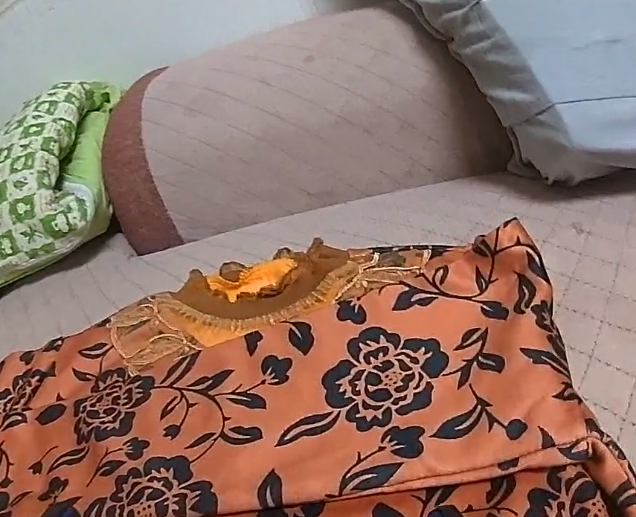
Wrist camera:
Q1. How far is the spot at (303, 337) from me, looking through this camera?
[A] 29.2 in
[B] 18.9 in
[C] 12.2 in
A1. C

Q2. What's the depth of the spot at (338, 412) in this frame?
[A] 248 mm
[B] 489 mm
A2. A

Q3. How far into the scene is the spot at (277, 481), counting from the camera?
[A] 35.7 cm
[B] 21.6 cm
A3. B

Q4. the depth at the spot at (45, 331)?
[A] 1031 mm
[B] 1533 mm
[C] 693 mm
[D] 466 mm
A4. D

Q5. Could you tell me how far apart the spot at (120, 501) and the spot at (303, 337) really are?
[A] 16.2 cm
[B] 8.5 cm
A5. A

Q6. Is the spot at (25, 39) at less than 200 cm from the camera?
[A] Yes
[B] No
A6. A

